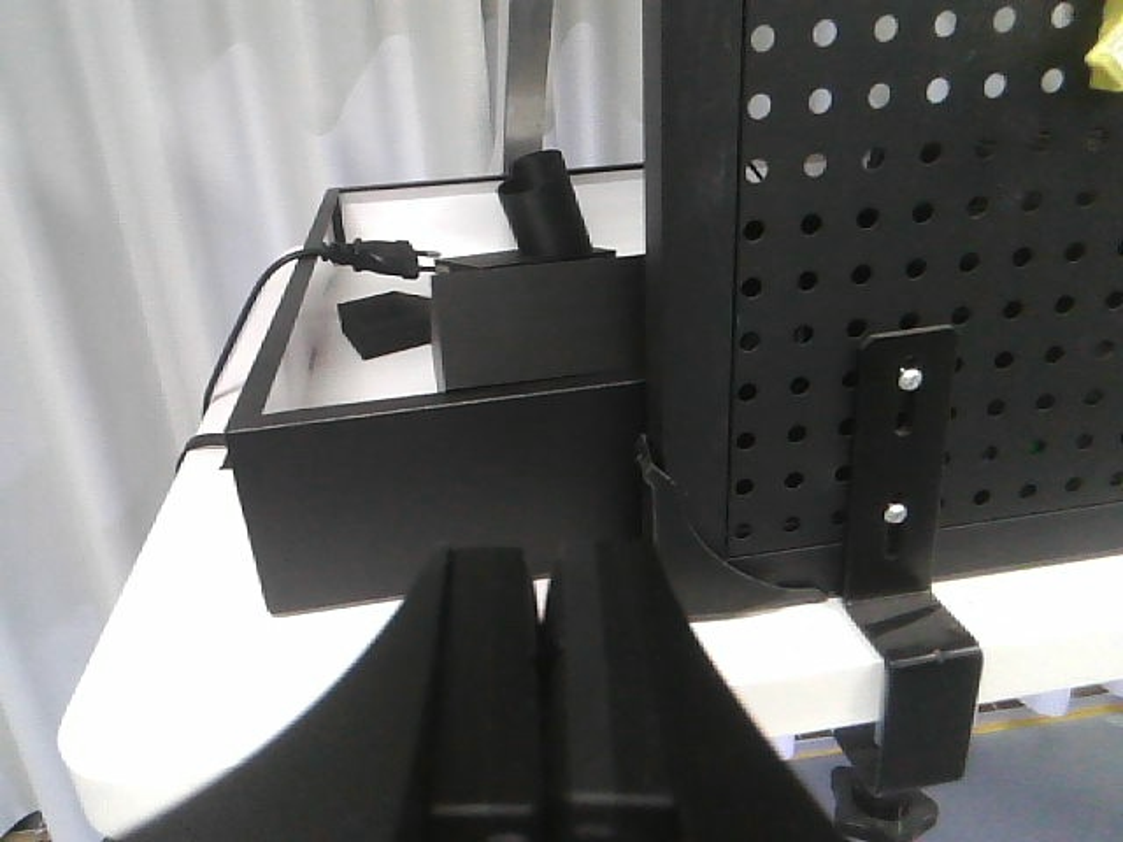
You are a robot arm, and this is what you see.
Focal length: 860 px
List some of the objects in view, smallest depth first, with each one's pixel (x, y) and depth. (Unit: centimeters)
1. black plastic part: [486, 777]; 6.9 cm
2. black plastic part: [655, 744]; 7.1 cm
3. black plastic part: [692, 49]; 21.2 cm
4. black pegboard: [892, 165]; 23.0 cm
5. black plastic part: [904, 378]; 25.2 cm
6. black metal bracket: [932, 663]; 25.7 cm
7. black plastic part: [934, 665]; 25.7 cm
8. black plastic part: [506, 325]; 28.4 cm
9. black plastic part: [400, 258]; 47.0 cm
10. black plastic part: [392, 321]; 47.1 cm
11. white curtain: [155, 155]; 88.9 cm

